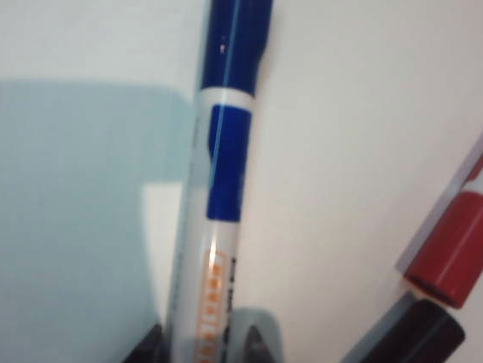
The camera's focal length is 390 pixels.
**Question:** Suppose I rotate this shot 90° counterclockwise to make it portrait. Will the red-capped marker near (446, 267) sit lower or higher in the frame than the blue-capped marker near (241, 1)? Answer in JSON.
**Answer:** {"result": "higher"}

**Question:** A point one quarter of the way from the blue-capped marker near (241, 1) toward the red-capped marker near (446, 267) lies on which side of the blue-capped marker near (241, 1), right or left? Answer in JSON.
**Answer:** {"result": "right"}

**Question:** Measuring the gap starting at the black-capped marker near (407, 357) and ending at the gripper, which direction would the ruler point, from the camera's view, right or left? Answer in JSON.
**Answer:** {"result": "left"}

